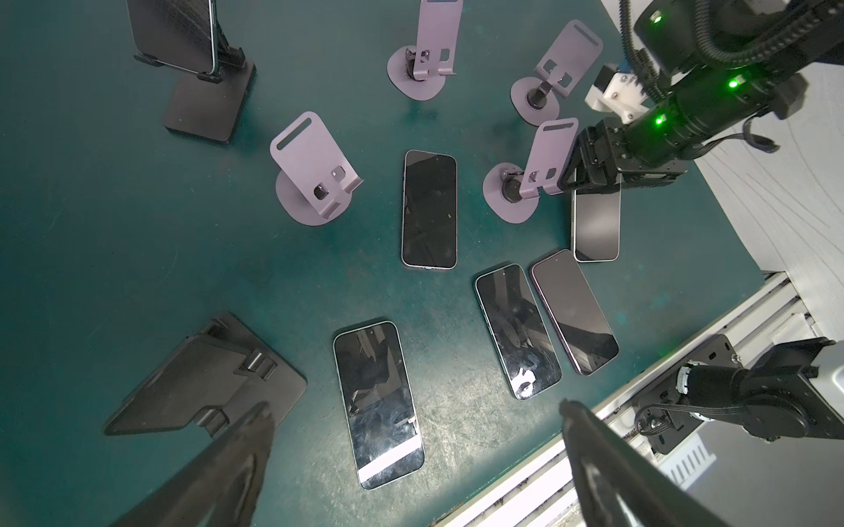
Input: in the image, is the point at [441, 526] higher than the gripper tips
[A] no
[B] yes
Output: [A]
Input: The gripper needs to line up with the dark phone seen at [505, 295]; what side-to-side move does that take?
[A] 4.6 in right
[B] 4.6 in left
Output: [A]
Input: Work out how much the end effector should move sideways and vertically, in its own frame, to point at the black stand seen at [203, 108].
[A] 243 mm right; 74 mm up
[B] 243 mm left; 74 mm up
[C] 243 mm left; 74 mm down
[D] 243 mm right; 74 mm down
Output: [B]
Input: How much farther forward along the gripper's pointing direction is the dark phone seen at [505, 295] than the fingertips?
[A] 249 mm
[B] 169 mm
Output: [A]
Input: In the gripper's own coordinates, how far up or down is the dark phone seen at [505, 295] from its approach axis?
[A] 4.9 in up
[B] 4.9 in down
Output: [B]
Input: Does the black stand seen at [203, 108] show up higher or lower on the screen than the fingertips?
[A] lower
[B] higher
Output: [B]
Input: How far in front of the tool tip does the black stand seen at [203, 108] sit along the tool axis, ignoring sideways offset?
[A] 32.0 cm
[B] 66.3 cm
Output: [A]
